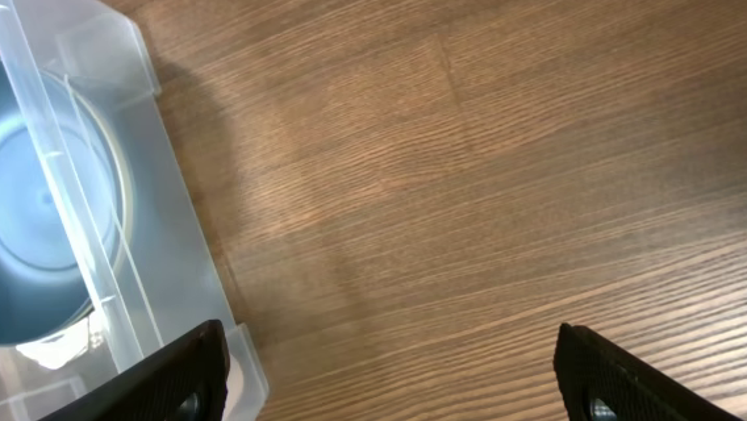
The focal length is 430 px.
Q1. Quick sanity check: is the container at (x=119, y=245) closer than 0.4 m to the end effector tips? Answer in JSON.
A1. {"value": true}

